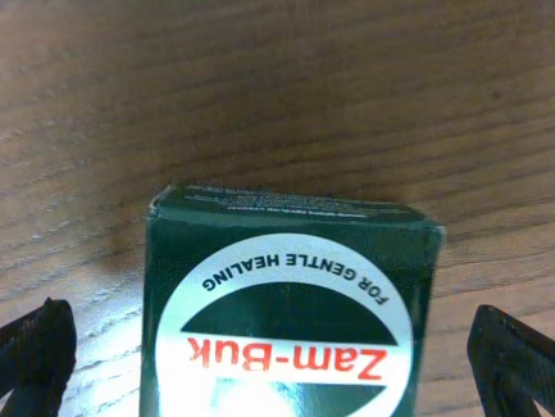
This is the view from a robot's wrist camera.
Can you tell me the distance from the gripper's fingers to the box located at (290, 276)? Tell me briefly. The box lies roughly 0.7 inches from the fingertips.
